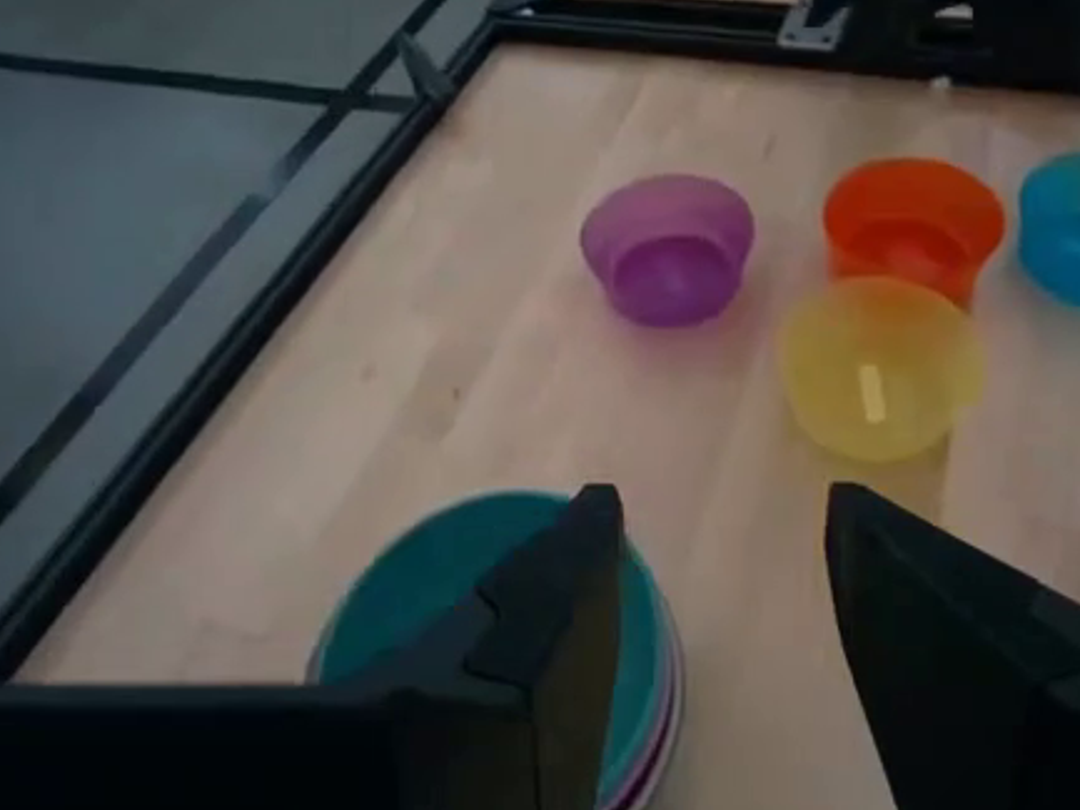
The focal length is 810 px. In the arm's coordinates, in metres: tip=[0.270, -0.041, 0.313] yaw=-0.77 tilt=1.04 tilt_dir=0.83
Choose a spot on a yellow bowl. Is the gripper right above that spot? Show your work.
Yellow bowl: at (884, 367)
Going straight down, the gripper lands: below the picture
Offset right in the picture ≈ 0.116 m
Offset up in the picture ≈ 0.277 m
Picture right, in the arm's axes = (cos(yaw), sin(yaw)) = (cos(-0.77), sin(-0.77)) = (0.718, -0.696)
Picture up, in the arm's axes = (-sin(yaw), cos(yaw)) = (0.696, 0.718)
Move = offset right * picture right + offset up * picture up = 0.116 * (0.718, -0.696) + 0.277 * (0.696, 0.718) = (0.276, 0.118) m
New position = tip + move = (0.270, -0.041) + (0.276, 0.118) = (0.546, 0.077) m
Distance to move = sqrt(0.276^2 + 0.118^2) = 0.300 m
Lined up (within 0.02 m)? 0.300 >= 0.02, so no
